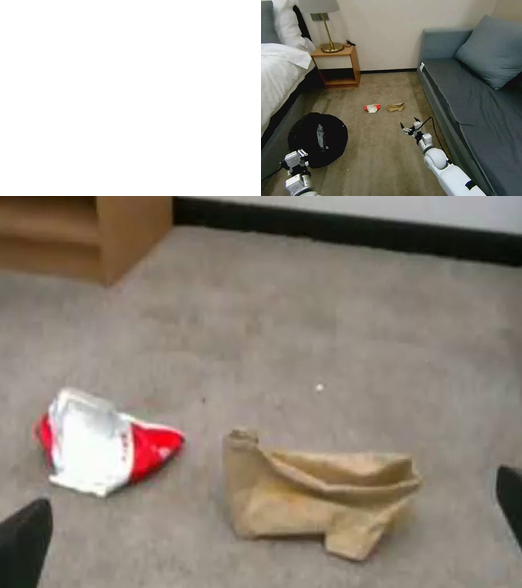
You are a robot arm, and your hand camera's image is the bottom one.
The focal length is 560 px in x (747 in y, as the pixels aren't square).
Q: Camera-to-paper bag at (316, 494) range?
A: 53.2 centimetres
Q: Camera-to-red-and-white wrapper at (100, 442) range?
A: 59.3 centimetres
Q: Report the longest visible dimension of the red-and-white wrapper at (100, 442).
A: 13.5 centimetres
